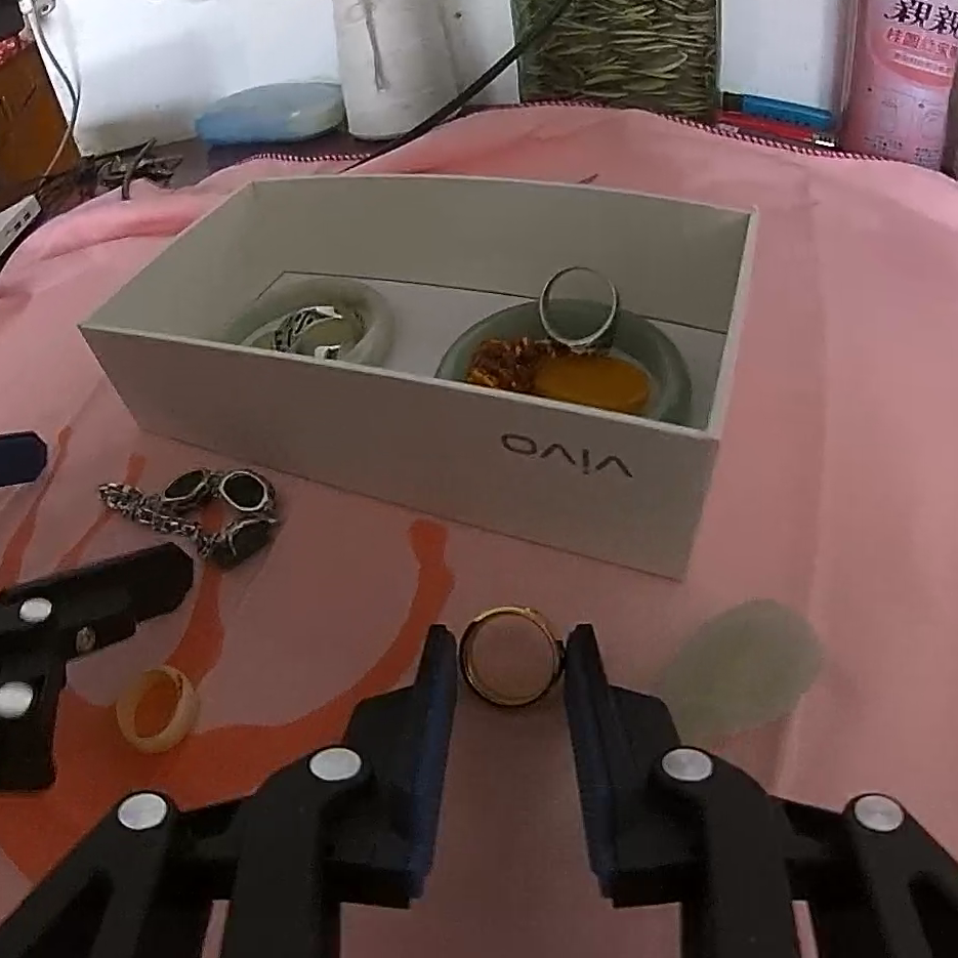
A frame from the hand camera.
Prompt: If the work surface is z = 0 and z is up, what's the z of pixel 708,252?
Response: about 3 centimetres

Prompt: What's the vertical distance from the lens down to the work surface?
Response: about 13 centimetres

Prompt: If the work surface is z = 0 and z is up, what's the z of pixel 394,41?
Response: about 6 centimetres

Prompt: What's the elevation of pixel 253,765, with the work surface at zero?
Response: about 0 centimetres

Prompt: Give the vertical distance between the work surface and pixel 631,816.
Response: about 4 centimetres

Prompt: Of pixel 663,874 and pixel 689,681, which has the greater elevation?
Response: pixel 663,874

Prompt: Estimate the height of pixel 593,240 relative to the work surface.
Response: about 3 centimetres

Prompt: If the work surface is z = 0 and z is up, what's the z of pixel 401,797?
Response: about 4 centimetres

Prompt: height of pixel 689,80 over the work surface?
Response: about 4 centimetres

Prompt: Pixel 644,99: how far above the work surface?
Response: about 3 centimetres

